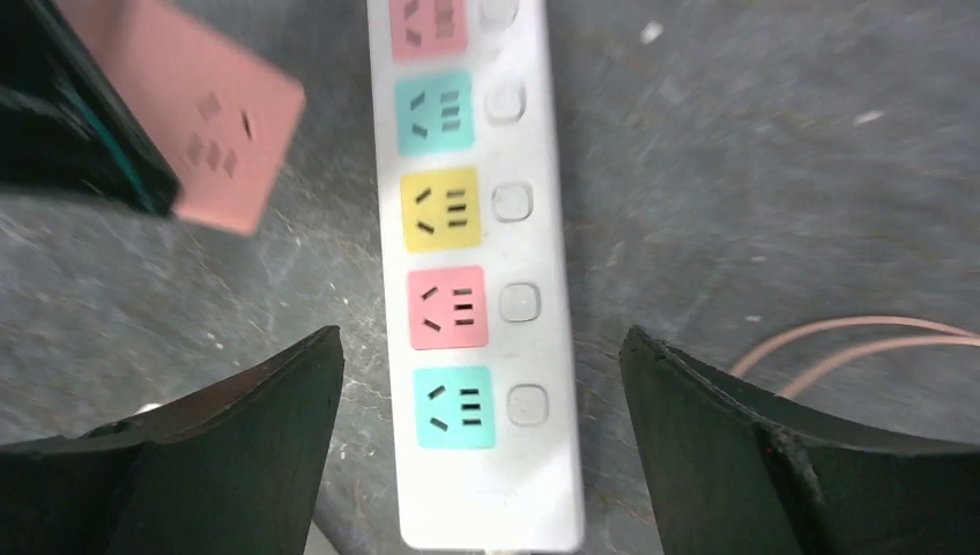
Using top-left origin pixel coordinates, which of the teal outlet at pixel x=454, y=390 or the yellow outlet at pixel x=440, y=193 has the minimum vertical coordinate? the yellow outlet
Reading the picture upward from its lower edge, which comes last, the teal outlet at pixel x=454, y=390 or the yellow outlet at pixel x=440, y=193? the yellow outlet
